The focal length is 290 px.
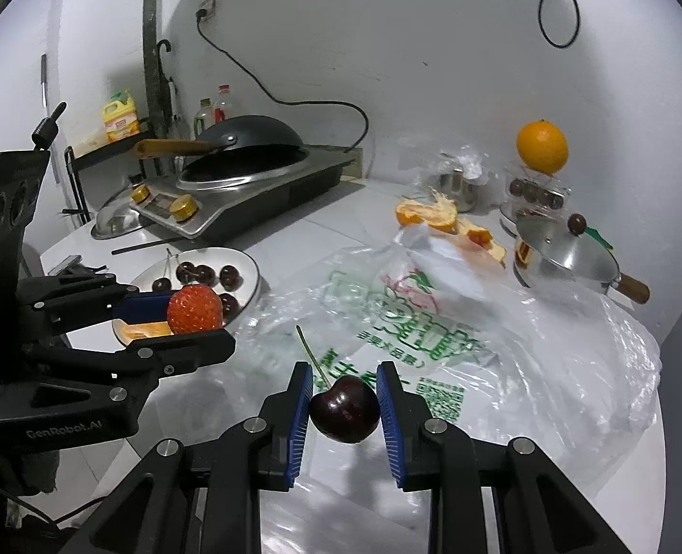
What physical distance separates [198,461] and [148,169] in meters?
1.382

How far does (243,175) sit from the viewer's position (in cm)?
43.8

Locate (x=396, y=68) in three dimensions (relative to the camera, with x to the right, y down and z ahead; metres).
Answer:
(0.121, -0.469, 0.529)

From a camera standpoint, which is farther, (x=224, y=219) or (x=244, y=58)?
(x=244, y=58)

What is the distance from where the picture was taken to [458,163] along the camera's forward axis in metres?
0.469

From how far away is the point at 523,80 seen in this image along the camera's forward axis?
404mm

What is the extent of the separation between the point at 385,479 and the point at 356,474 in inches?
0.79

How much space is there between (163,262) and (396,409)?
370 mm

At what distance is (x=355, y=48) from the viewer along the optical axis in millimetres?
541

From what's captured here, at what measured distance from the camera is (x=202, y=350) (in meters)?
0.126

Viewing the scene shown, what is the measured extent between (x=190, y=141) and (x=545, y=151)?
576mm

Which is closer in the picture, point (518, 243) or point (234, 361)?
point (234, 361)

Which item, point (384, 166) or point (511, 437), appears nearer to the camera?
point (511, 437)

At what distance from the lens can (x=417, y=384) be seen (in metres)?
0.233

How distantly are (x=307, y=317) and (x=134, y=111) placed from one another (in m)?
1.144

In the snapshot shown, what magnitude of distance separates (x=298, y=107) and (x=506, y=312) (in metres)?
0.727

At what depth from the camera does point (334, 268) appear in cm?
28.2

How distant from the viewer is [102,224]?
1.800 feet

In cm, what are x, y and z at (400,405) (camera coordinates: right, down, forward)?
(2.0, 4.2, 8.8)

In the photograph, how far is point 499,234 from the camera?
1.535 ft

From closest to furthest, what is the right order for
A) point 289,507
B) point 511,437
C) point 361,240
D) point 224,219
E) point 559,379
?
point 289,507 < point 511,437 < point 559,379 < point 224,219 < point 361,240

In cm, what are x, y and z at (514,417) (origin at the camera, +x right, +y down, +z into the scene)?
(13.9, 11.1, 18.6)

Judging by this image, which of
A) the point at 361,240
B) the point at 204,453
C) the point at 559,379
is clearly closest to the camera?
the point at 204,453
